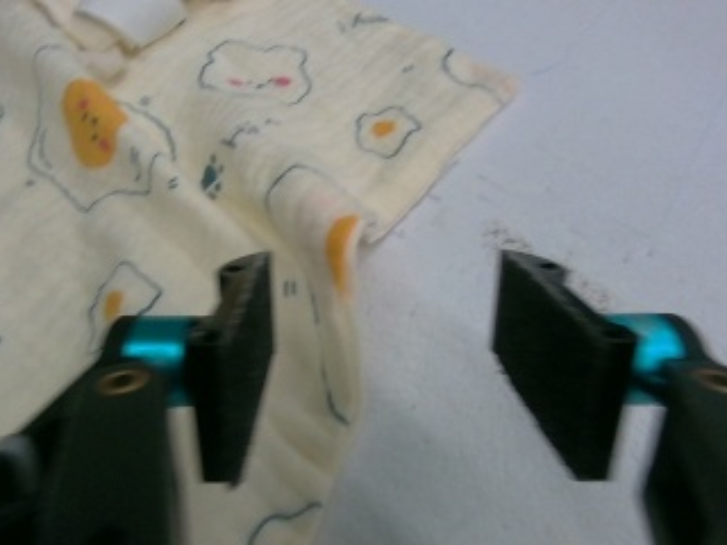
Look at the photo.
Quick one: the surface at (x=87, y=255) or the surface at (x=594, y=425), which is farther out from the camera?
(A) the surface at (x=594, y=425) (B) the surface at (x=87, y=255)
(B)
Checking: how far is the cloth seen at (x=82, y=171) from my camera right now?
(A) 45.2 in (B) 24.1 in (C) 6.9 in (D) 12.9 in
(C)
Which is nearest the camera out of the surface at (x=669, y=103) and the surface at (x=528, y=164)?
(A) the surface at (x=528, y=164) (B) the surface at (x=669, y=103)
(A)
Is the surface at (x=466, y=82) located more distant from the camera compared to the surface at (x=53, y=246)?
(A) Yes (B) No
(A)
